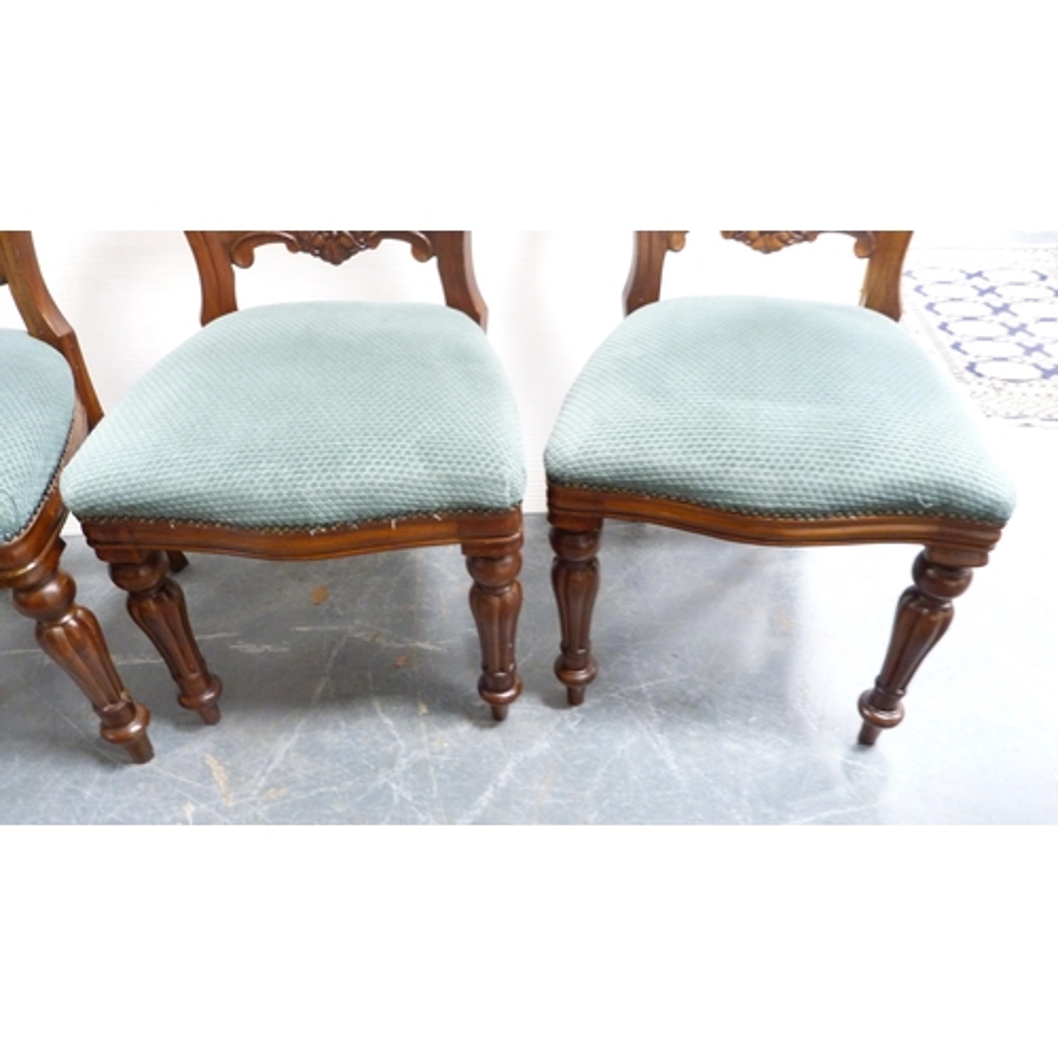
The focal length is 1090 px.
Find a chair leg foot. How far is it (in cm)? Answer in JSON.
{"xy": [83, 654], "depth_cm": 128.0}
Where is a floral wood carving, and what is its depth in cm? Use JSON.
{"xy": [329, 244], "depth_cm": 135.2}
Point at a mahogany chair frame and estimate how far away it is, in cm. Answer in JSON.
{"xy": [934, 536], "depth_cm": 117.5}
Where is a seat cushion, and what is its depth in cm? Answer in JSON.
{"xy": [775, 415], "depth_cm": 116.2}
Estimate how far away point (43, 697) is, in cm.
153.0
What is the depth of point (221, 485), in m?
1.134
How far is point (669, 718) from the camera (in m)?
1.475
